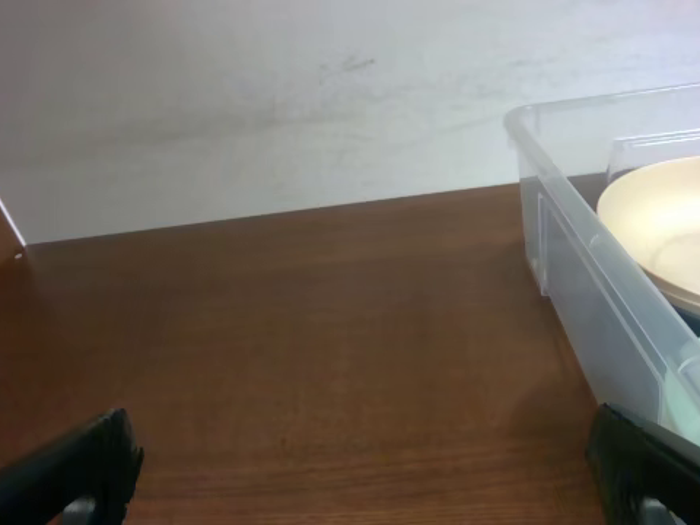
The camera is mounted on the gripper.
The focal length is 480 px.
Seen from the camera, the spot at x=204, y=401 lies at a depth of 14 inches.
Of the scuffed white wall at x=264, y=88 and the spot at x=457, y=344, the lower depth value goes to the spot at x=457, y=344.
The distance of the scuffed white wall at x=264, y=88 from the spot at x=204, y=401 is about 15 inches.
Of the spot at x=283, y=442 and the spot at x=562, y=43, the more distant from the viewpoint is the spot at x=562, y=43.
Seen from the camera, the spot at x=149, y=340 lies at a depth of 17 inches.
